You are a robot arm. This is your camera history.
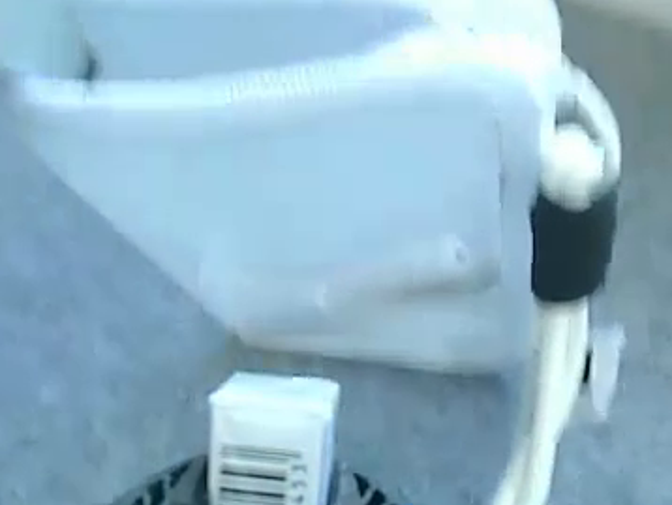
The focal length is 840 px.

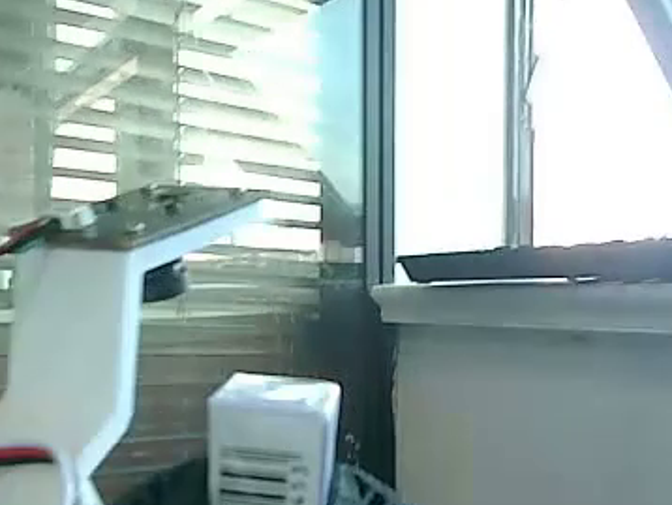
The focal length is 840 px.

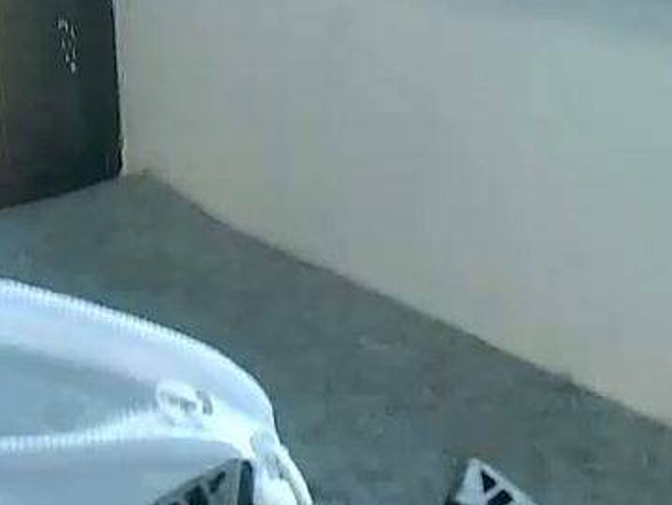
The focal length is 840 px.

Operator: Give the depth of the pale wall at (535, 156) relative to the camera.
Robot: roughly 50cm
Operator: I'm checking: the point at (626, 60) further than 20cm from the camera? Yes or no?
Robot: yes
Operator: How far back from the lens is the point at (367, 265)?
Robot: roughly 62cm
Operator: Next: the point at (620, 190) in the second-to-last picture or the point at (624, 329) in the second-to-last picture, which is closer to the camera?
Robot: the point at (624, 329) in the second-to-last picture
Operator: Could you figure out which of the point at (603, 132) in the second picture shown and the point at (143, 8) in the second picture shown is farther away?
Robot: the point at (603, 132) in the second picture shown
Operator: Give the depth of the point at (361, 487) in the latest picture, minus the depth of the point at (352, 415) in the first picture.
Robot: 9cm
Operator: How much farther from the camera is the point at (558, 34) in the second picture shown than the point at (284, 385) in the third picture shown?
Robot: 44cm
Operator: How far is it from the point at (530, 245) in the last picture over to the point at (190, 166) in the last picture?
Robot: roughly 33cm
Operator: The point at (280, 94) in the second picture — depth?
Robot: roughly 77cm
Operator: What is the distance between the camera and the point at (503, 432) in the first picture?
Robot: roughly 32cm
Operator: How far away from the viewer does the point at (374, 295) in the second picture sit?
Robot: roughly 72cm
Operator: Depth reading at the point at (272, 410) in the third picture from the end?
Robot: roughly 11cm
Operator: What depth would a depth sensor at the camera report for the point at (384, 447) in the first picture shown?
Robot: roughly 32cm
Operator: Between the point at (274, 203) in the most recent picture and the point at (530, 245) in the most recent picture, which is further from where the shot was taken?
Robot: the point at (274, 203) in the most recent picture
